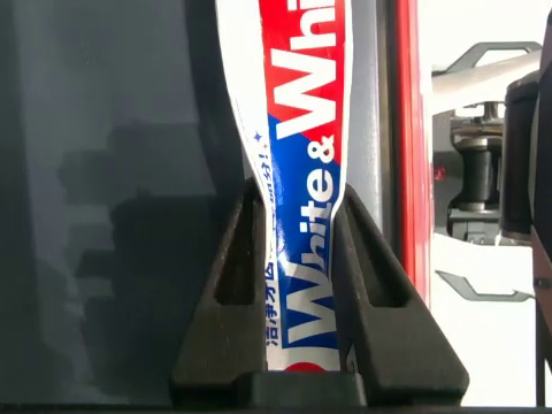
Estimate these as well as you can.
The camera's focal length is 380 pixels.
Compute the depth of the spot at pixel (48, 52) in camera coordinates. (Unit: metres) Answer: Estimated at 0.161 metres.
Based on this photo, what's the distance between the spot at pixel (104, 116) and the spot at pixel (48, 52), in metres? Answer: approx 0.036 metres
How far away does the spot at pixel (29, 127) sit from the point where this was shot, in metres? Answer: Close to 0.165 metres.
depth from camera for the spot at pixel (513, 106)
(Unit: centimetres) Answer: 38.3 centimetres.
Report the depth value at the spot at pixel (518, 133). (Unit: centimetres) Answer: The depth is 37.0 centimetres.
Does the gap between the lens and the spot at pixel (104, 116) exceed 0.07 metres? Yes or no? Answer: Yes.
